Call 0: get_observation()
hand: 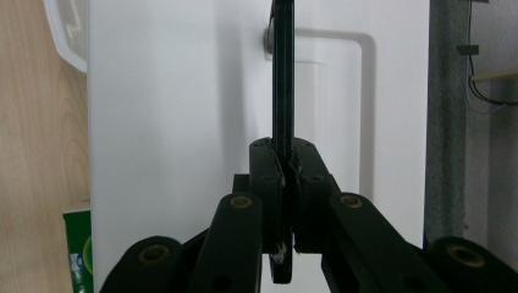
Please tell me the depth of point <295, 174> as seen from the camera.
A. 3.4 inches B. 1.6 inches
A
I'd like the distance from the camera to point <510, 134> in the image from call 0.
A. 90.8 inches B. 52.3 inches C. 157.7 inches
B
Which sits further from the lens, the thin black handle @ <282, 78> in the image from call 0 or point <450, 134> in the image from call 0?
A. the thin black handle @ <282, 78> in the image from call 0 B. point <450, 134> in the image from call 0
B
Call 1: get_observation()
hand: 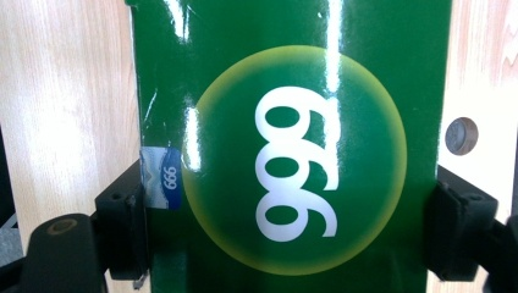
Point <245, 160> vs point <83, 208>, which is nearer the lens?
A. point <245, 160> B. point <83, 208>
A
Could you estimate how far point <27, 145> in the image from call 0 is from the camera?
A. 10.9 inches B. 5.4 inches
A
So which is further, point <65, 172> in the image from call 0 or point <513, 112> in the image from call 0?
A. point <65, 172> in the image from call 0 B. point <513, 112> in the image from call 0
B
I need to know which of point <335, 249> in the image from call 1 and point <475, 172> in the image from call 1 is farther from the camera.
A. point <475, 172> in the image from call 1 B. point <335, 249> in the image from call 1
A
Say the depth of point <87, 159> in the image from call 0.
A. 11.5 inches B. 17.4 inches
A
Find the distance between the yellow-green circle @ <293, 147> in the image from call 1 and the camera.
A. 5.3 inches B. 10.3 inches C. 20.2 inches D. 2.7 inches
D
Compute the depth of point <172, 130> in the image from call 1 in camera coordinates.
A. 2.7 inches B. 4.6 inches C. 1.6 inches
A
